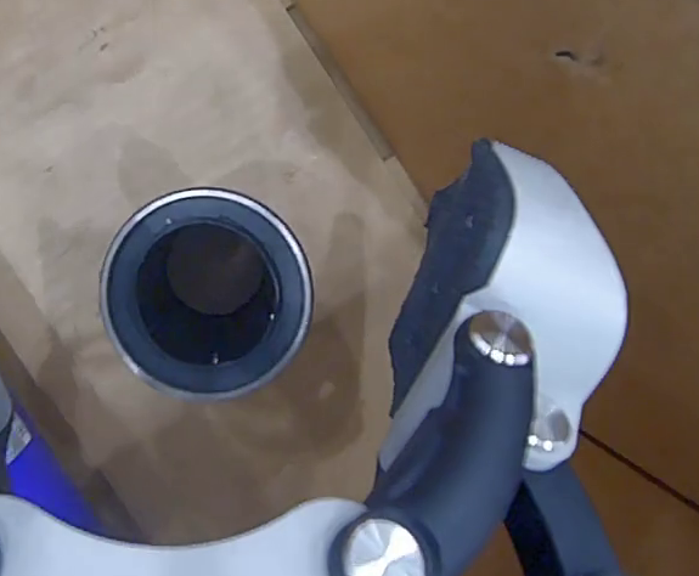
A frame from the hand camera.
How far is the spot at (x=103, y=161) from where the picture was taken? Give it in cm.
19.9 cm
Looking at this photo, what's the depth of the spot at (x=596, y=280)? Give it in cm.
9.7 cm
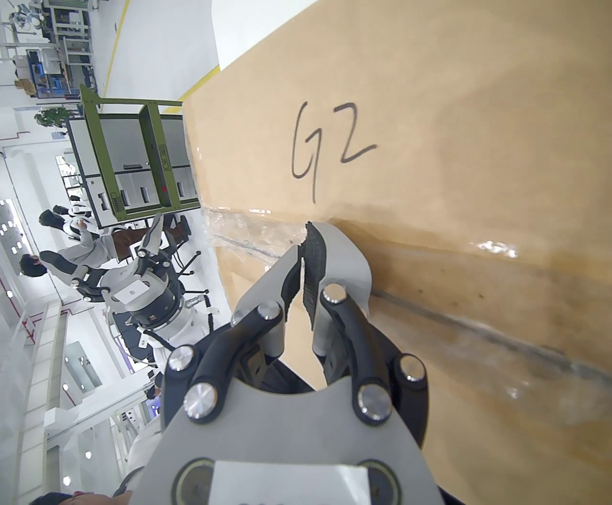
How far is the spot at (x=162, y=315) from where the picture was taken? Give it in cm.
31.6 cm
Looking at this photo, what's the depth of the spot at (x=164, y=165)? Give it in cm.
128.7 cm
